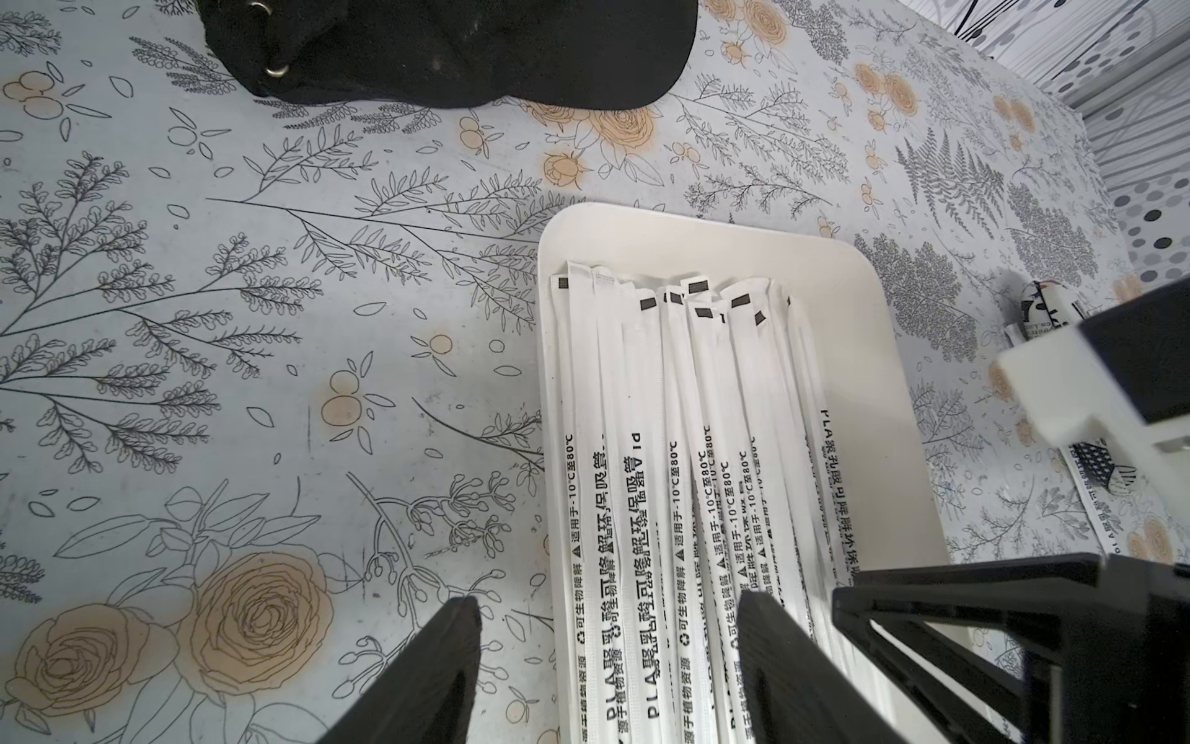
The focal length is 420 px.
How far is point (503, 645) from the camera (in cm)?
15.4
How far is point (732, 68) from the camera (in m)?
0.28
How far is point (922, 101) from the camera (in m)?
0.37
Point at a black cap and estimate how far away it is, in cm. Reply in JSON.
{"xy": [431, 53], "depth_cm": 17.9}
